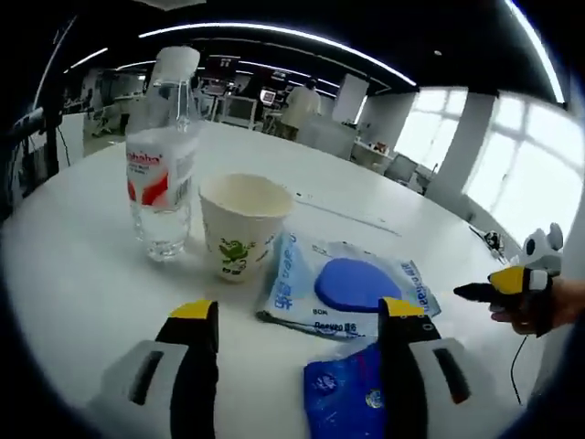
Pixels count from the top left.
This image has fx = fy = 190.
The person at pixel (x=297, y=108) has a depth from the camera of 2252mm.
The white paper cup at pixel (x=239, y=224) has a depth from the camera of 121mm.
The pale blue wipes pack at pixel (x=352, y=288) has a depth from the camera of 188mm.
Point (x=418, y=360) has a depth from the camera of 48mm.
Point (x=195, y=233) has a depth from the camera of 196mm.
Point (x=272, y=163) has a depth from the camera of 491mm.
